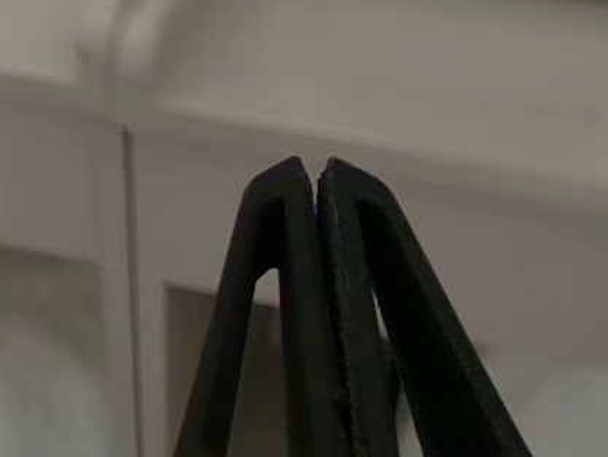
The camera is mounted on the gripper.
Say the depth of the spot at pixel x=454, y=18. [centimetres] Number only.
44.9

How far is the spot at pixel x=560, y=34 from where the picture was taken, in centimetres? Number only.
44.7

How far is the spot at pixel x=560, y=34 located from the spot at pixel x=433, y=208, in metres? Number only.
0.124

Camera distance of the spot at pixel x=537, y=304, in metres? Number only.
0.406

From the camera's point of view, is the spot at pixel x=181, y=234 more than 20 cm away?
Yes.

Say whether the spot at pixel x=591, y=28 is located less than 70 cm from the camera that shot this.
Yes.

